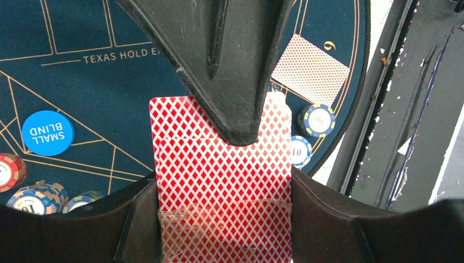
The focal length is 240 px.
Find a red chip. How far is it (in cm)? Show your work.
Location: (13, 168)
Edge pixels: (13, 154), (13, 187)
Size in the image = 187 - 154 = 33 px
Actual size: about 3.5 cm
Depth = focal length * actual size / size in the image = 240 * 3.5 / 33 = 25.5 cm
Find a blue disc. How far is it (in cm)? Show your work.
Location: (47, 127)
Edge pixels: (48, 110), (48, 155)
Size in the image = 155 - 110 = 45 px
Actual size: about 4.9 cm
Depth = focal length * actual size / size in the image = 240 * 4.9 / 45 = 26.1 cm
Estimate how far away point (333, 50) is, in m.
0.301
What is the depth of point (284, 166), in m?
0.112
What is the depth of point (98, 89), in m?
0.265
